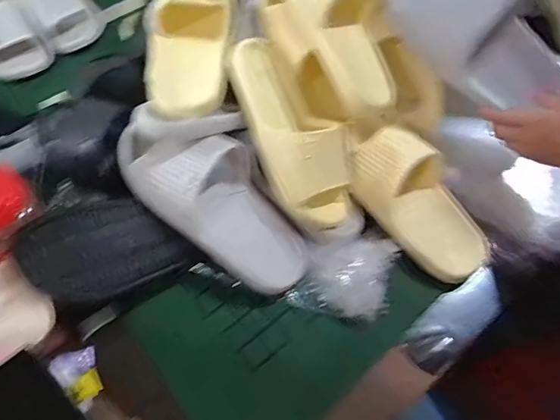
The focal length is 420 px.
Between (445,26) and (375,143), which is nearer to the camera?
(375,143)

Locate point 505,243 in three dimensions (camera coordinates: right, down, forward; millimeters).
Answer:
(298, 45, 573)

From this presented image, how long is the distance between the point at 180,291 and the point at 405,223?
29.1cm

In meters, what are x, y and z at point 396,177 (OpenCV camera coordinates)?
(0.144, -0.041, 0.531)

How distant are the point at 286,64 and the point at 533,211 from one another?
375mm

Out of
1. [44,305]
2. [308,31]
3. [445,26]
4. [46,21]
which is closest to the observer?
[44,305]

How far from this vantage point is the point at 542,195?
57.4cm

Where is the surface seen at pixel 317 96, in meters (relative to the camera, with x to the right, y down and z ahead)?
(0.049, -0.146, 0.551)

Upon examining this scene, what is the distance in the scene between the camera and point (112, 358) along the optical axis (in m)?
0.491

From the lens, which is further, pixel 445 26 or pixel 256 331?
pixel 445 26

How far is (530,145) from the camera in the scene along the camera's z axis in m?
0.518

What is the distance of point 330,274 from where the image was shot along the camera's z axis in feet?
1.723

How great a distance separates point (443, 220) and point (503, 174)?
0.439 ft

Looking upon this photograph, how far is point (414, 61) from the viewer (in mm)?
577

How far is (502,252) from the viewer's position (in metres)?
0.547

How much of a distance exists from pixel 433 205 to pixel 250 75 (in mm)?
282

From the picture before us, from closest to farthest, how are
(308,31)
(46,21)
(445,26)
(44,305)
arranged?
1. (44,305)
2. (308,31)
3. (445,26)
4. (46,21)

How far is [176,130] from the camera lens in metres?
0.489

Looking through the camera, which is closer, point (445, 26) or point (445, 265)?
point (445, 265)

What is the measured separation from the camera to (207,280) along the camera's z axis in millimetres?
520

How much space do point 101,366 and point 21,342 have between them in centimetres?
9.3

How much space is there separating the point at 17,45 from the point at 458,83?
2.342ft

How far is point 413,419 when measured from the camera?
55.5 centimetres
